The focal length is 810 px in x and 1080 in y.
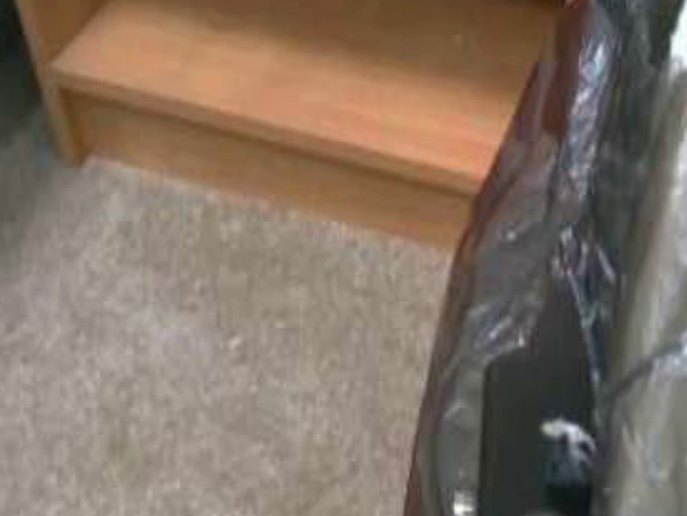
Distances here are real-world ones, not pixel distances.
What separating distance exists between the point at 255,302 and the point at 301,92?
12.0 centimetres

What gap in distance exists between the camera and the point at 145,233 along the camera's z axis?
0.599 m

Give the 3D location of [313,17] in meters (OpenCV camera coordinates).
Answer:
(-0.019, -0.138, 0.646)

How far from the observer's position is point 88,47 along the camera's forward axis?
0.628 meters

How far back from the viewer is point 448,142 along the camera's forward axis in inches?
21.98

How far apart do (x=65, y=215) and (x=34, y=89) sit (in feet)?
0.393

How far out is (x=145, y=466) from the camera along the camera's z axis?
0.483 metres

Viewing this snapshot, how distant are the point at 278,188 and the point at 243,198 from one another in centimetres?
2.9

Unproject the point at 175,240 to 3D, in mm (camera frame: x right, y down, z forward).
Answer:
(-112, -8, 594)

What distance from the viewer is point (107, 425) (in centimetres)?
50.2

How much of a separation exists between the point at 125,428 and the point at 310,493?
0.116 metres

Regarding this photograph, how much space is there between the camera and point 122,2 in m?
0.660

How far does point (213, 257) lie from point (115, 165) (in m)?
0.111

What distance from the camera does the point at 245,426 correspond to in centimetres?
49.7

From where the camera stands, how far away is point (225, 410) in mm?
504

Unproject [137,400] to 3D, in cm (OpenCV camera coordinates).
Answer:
(-12.1, 6.5, 51.3)

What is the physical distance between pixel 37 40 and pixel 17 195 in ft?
0.276

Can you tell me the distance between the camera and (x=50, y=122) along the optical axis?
672mm
